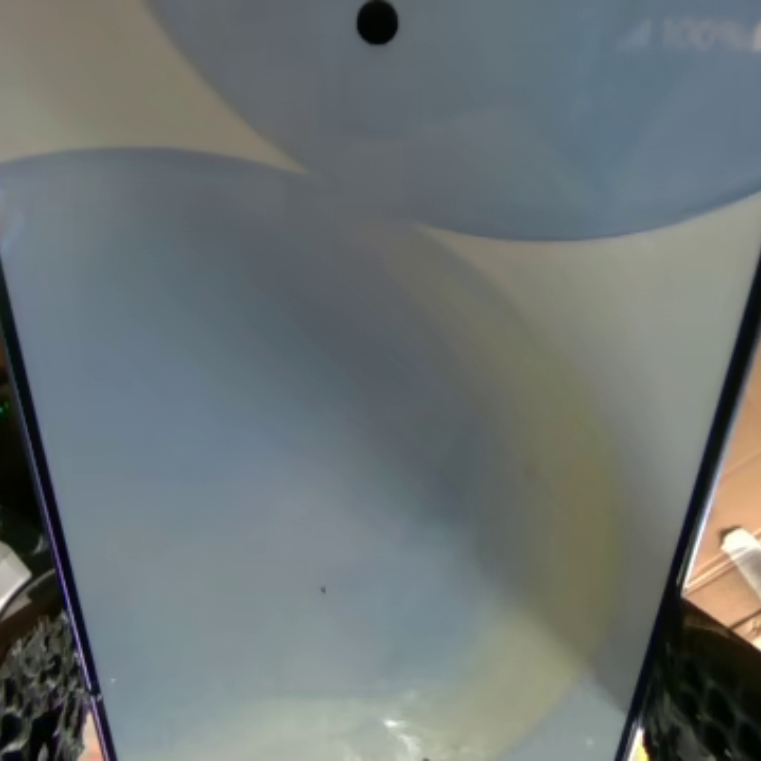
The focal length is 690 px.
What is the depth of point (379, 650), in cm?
9.1
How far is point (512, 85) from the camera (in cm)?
6.2
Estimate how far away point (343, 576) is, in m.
0.09
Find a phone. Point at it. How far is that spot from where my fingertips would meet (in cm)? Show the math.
Where the fingertips would meet: pixel (371, 624), depth ≈ 9.5 cm
Phone: pixel (383, 229), depth ≈ 6.8 cm
Forward = object depth - fingertip depth = 6.8 - 9.5 = -2.7 cm
Right of the fingertips ≈ 0.1 cm
Down from the fingertips ≈ -4.9 cm
Distance = sqrt(forward^2 + right^2 + down^2) = sqrt((-2.7)^2 + 0.1^2 + (-4.9)^2) = 5.6 cm
